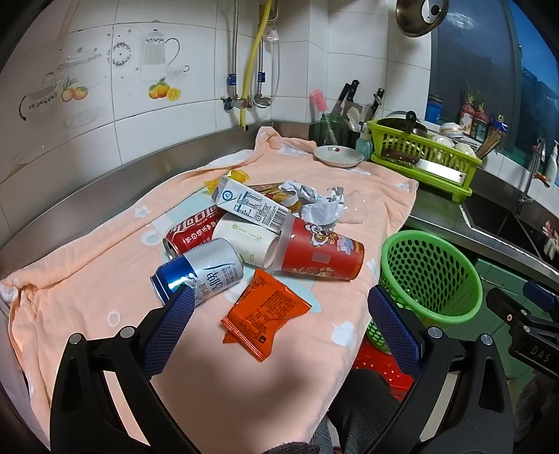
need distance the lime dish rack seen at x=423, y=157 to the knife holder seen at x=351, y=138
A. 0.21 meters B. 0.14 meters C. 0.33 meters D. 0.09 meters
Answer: C
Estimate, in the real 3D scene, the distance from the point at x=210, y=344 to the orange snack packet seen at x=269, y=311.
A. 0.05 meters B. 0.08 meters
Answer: B
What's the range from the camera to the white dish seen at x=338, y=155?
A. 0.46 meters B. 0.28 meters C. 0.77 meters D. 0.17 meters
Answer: C
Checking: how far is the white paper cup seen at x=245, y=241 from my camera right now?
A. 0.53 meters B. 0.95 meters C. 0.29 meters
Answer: C
